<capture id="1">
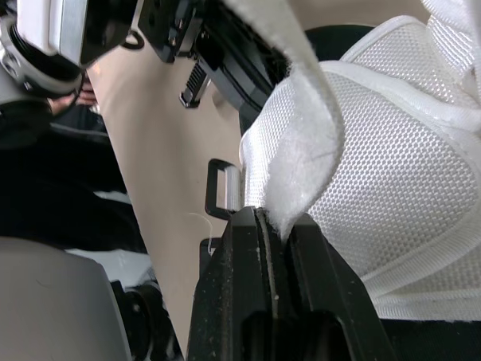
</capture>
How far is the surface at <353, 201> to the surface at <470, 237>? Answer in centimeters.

roughly 3.7 cm

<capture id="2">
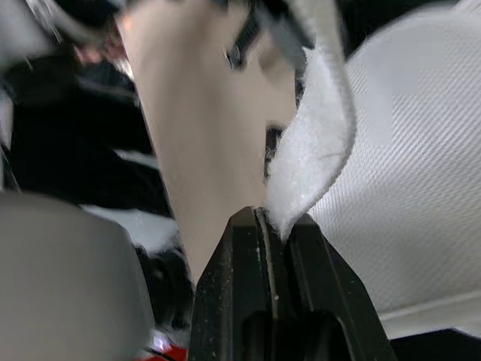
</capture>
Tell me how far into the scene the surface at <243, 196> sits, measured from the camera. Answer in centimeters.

roughly 21.2 cm

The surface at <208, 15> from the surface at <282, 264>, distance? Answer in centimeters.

roughly 23.6 cm

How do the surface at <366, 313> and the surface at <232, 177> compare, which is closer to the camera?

the surface at <366, 313>

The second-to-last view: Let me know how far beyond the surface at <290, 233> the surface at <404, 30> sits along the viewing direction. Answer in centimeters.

roughly 4.7 cm

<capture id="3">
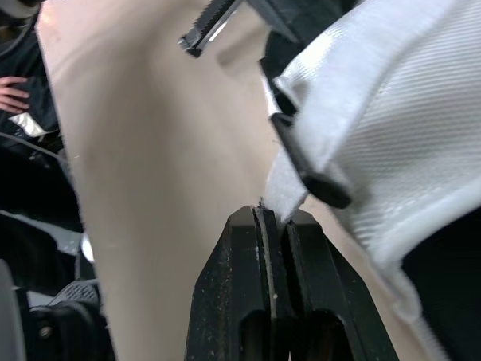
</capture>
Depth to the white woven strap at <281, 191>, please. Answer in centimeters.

roughly 7.7 cm

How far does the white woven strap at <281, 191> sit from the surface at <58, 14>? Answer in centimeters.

roughly 36.1 cm

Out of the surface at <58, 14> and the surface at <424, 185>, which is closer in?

the surface at <424, 185>

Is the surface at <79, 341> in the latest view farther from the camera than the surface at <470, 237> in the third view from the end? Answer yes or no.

yes

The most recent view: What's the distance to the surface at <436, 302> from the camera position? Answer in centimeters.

roughly 8.0 cm

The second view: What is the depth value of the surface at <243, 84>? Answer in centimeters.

roughly 21.6 cm

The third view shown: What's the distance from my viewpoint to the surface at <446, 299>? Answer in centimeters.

roughly 8.0 cm

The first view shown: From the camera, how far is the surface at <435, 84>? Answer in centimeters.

roughly 10.9 cm

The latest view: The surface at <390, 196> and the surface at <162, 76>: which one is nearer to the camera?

the surface at <390, 196>

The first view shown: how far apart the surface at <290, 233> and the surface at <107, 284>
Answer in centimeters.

roughly 28.7 cm

